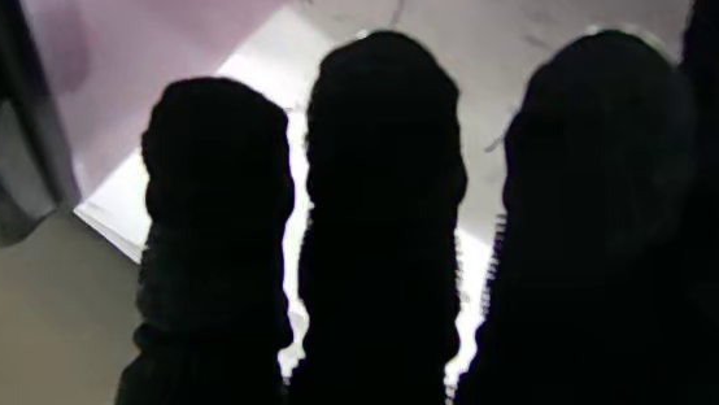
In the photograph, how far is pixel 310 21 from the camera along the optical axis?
0.15 meters

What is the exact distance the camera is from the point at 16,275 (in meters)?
0.38

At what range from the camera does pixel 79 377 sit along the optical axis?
14.29 inches

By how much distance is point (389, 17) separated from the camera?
133 mm

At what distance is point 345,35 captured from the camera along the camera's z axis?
0.14m

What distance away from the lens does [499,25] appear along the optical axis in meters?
0.12

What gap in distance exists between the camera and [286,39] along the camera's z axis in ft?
0.52

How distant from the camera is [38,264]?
0.39m

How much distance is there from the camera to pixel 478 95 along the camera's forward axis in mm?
134
